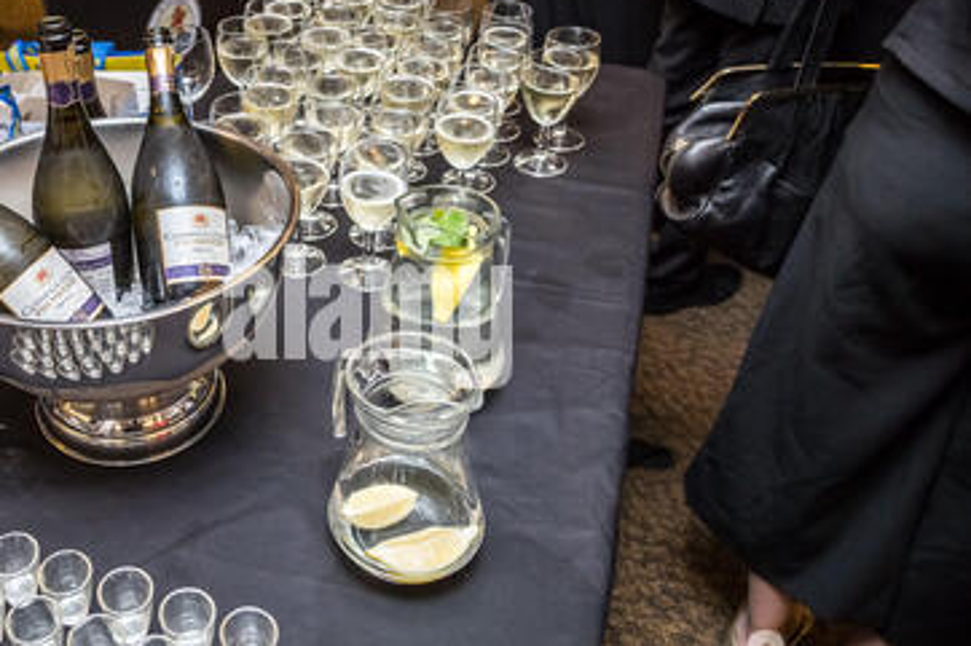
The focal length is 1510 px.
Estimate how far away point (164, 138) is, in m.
1.458
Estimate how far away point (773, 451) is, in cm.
178.6
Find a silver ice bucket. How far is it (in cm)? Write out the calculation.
Position in the image: (124, 352)
Edge pixels: (6, 381), (299, 210)
Apparent size = sqrt((299 - 6)^2 + (381 - 210)^2) = 339 px
Real size: about 29.9 cm
Depth = focal length * real size / apparent size = 1510 * 29.9 / 339 = 133.2 cm
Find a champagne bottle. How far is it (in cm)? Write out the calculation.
Position in the image: (79, 178)
Edge pixels: (44, 20), (111, 304)
Apparent size = sqrt((111 - 44)^2 + (304 - 20)^2) = 292 px
Real size: about 28.2 cm
Depth = focal length * real size / apparent size = 1510 * 28.2 / 292 = 145.8 cm
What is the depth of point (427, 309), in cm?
145.4
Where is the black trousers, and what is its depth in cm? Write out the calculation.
Position in the image: (682, 76)
Edge pixels: (669, 288), (706, 9)
Apparent size = sqrt((706 - 669)^2 + (288 - 9)^2) = 281 px
Real size: about 46.7 cm
Depth = focal length * real size / apparent size = 1510 * 46.7 / 281 = 251.0 cm
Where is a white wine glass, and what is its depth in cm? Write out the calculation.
Position in the image: (371, 205)
Edge pixels: (363, 290), (376, 138)
Apparent size = sqrt((376 - 363)^2 + (290 - 138)^2) = 153 px
Real size: about 16.3 cm
Depth = focal length * real size / apparent size = 1510 * 16.3 / 153 = 160.9 cm
